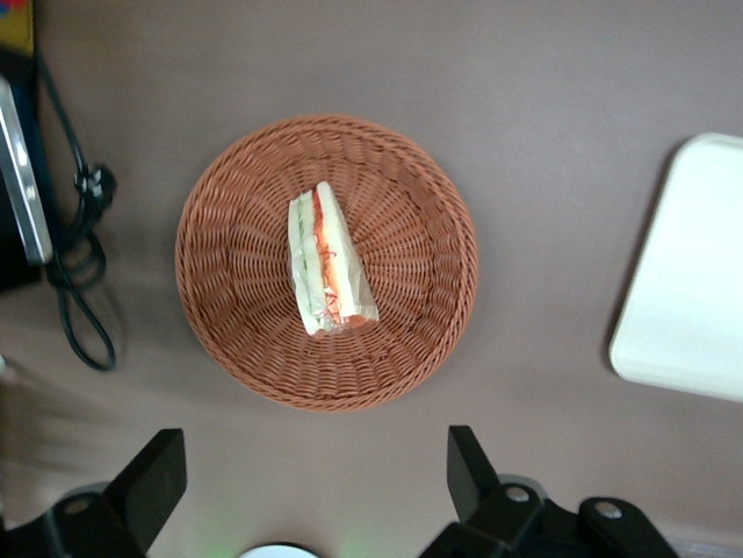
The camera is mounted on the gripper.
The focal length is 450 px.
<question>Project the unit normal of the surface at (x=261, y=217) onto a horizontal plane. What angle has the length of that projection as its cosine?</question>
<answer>about 85 deg</answer>
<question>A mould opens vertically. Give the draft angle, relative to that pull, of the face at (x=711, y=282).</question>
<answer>about 89 deg</answer>
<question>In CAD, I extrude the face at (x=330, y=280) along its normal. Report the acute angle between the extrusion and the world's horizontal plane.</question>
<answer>about 50 deg</answer>
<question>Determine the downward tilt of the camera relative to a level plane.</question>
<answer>about 76 deg</answer>
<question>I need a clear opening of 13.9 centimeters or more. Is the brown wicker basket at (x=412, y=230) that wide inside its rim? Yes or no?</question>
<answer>yes</answer>
